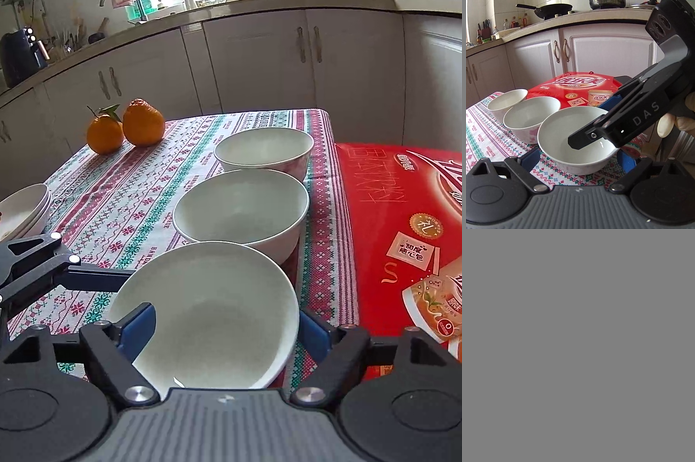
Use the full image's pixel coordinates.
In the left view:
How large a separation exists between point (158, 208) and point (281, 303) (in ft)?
0.801

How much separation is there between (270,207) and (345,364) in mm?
205

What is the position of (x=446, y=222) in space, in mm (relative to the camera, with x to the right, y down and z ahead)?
(235, -11, 255)

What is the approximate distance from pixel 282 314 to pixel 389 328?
11.6 cm

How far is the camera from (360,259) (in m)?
0.246

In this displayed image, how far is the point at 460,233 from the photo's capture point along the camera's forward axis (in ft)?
0.786

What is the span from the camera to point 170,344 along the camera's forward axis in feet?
0.528

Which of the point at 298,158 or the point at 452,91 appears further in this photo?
the point at 452,91

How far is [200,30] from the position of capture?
0.903 m

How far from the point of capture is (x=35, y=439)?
33mm

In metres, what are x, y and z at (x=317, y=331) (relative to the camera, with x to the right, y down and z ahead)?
(0.034, 0.039, 0.107)

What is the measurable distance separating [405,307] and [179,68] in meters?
1.136

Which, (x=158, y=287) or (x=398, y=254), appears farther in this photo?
(x=398, y=254)

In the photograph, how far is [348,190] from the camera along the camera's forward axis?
0.325m

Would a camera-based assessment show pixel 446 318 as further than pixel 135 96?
No

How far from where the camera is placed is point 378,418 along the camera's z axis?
0.141ft

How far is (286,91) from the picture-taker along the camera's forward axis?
1.029 metres
